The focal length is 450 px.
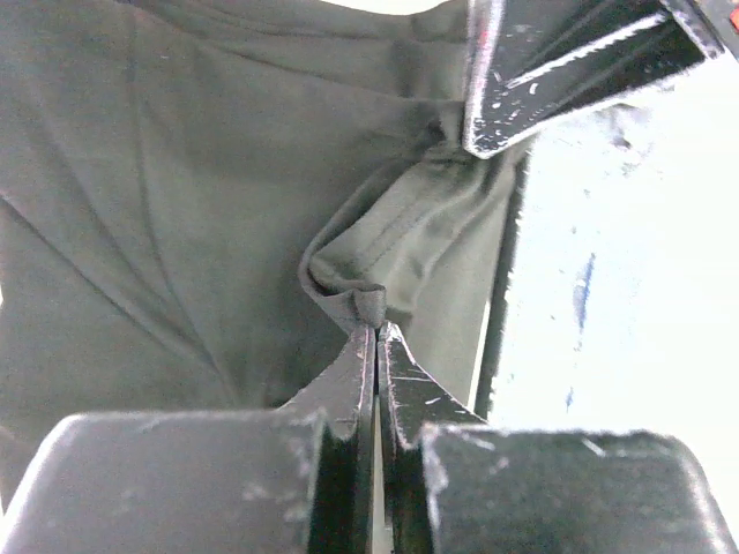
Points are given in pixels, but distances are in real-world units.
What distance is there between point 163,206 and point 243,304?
5.6cm

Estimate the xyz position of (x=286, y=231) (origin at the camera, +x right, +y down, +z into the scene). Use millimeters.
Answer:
(-43, -22, 218)

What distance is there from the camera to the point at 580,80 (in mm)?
141

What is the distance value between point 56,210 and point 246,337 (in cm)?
9.6

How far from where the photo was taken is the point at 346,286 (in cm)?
18.8

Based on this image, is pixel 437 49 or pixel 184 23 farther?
pixel 437 49

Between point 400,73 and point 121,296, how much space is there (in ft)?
0.557

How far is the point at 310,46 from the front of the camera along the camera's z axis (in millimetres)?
215

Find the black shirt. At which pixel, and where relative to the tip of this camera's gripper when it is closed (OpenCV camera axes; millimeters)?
(173,208), offset (-92, -50, 52)

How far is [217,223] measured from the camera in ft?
0.685

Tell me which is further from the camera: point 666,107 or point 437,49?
point 666,107

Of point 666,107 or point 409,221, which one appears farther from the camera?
point 666,107

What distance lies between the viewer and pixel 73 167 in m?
0.187

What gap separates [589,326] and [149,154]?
0.281 metres

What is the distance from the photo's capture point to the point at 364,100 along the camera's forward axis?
0.727 ft

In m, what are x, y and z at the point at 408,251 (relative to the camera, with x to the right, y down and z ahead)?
(0.017, -0.014, 0.229)

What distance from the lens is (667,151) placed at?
311mm

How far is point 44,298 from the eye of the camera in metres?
0.188
